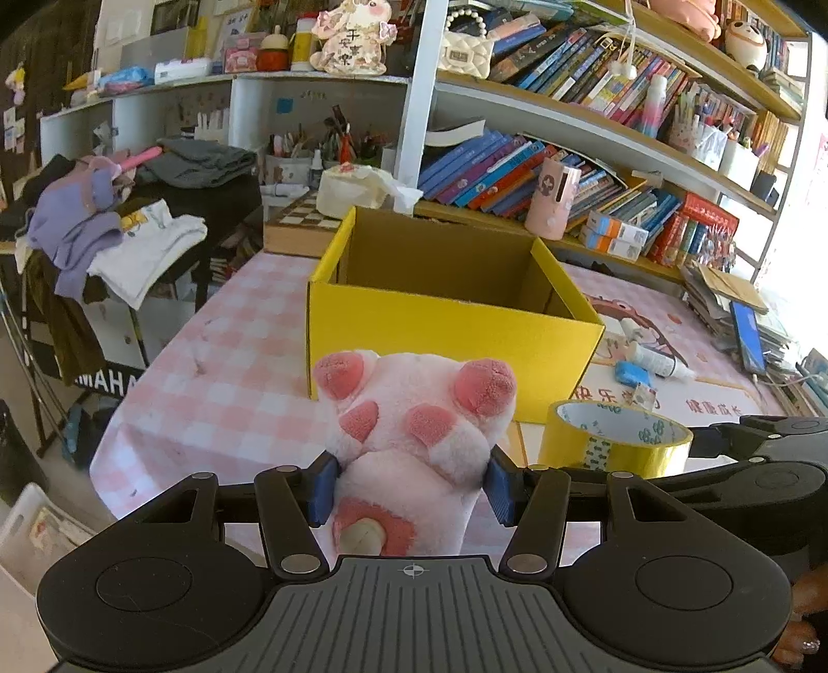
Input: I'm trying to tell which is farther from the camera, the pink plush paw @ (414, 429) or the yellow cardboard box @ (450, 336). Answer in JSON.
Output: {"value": "yellow cardboard box"}
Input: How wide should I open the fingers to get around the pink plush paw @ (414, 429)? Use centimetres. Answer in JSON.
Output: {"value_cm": 1.5}
